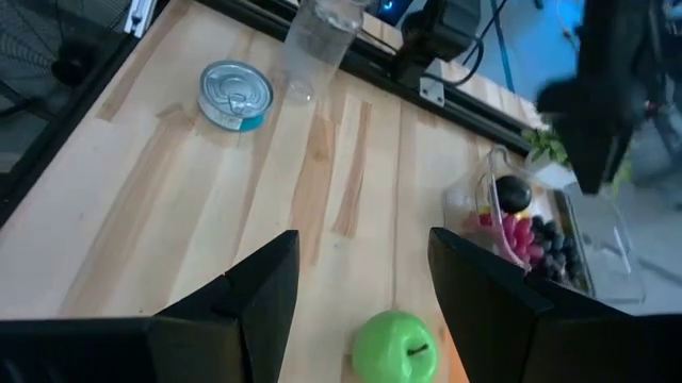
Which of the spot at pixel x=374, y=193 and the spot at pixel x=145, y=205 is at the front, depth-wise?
the spot at pixel x=145, y=205
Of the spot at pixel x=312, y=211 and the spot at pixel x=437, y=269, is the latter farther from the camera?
no
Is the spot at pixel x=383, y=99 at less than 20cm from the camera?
no
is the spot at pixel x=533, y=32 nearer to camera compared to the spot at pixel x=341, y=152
no
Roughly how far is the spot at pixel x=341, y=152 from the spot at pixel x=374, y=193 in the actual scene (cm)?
7.1cm
